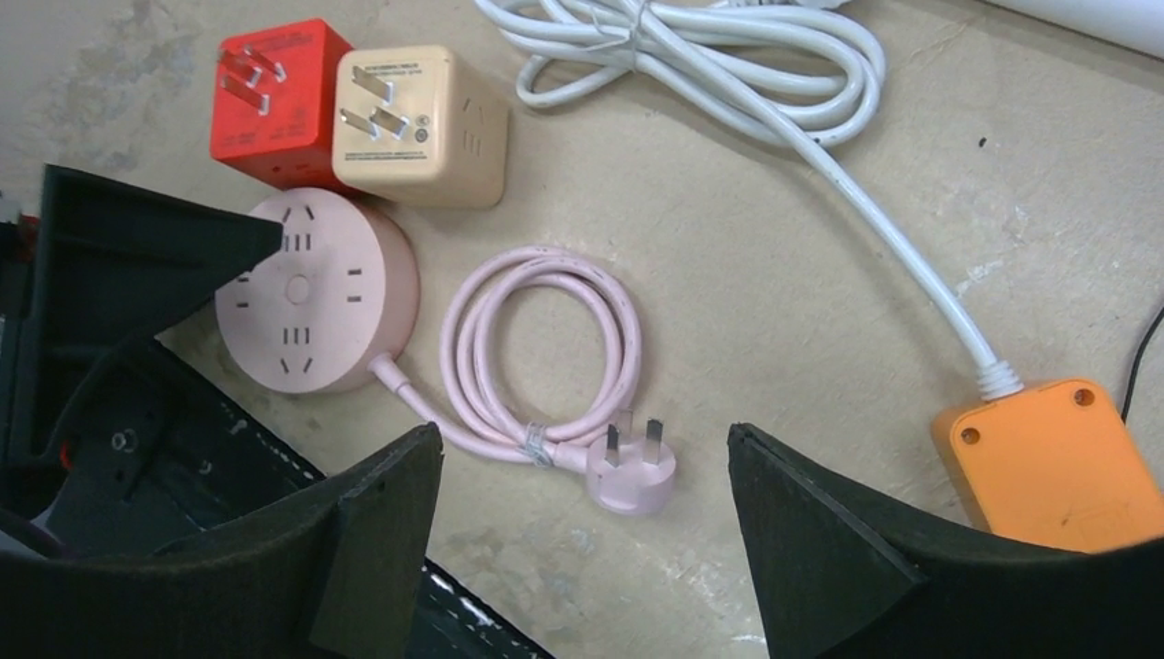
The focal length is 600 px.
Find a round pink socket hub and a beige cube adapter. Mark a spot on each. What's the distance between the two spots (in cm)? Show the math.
Round pink socket hub: pixel (317, 312), depth: about 28.3 cm
Beige cube adapter: pixel (422, 113), depth: about 23.8 cm
Difference in the image plane: about 10.0 cm
Depth difference = 28.3 - 23.8 = 4.5 cm
Total distance = sqrt(difference in the image plane^2 + depth difference^2) = sqrt(10.0^2 + 4.5^2) = 11.0 cm
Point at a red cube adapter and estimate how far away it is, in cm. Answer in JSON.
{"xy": [272, 113], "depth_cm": 25.8}
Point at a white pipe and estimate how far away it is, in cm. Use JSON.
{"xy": [1118, 28], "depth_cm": 21.1}
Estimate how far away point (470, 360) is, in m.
0.29
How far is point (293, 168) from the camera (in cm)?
27.4
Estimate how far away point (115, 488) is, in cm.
33.7
